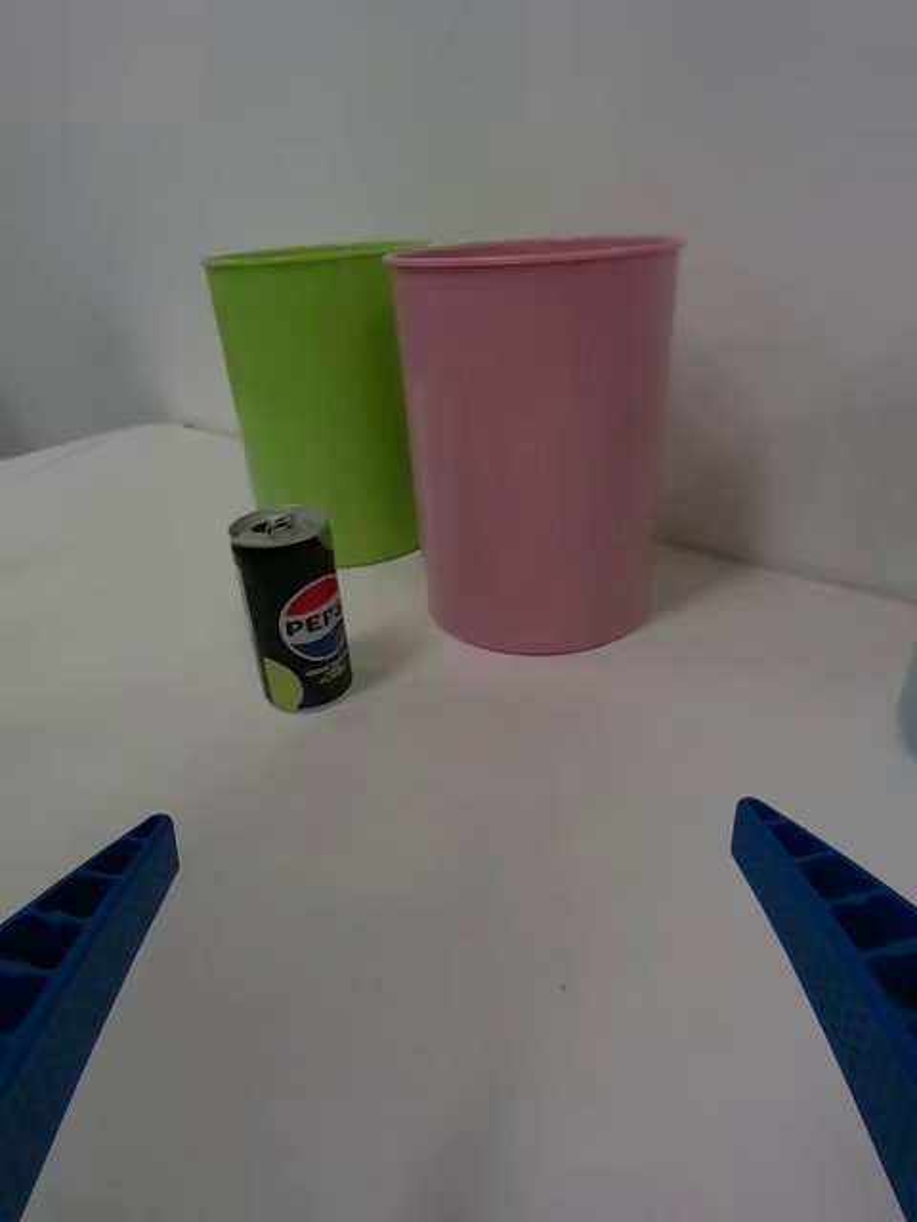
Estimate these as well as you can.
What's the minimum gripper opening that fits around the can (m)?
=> 0.049 m
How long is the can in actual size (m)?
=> 0.111 m
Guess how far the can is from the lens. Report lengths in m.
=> 0.378 m
